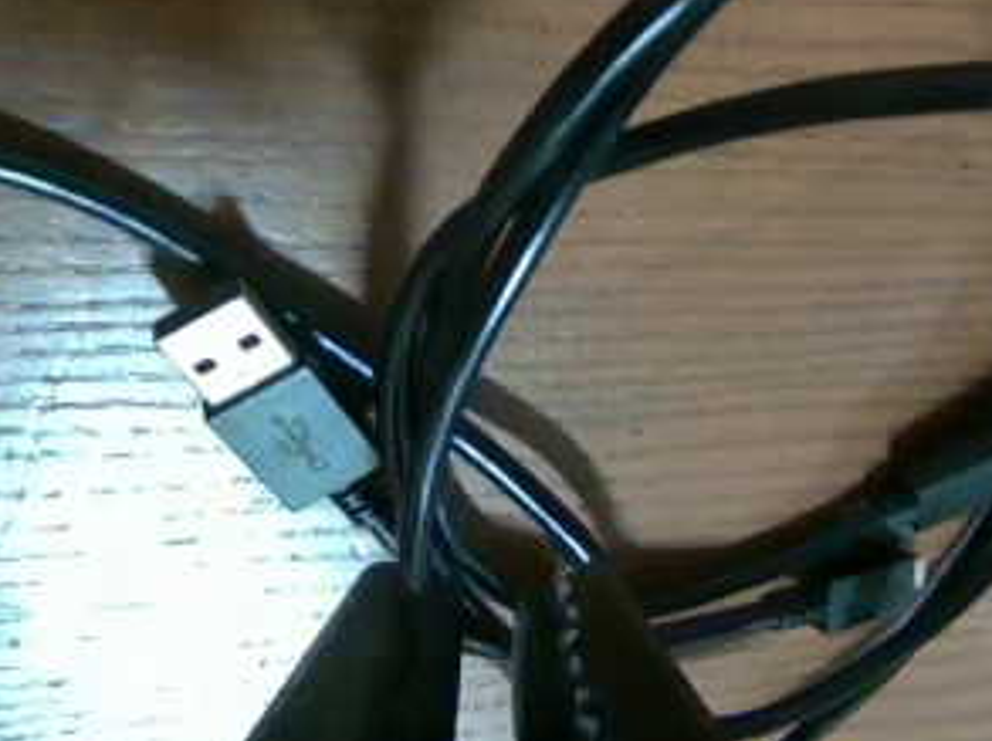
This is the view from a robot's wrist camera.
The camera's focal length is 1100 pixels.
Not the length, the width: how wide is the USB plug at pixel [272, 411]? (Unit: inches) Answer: 0.5 inches
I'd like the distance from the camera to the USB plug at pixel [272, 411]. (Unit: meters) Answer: 0.135 meters
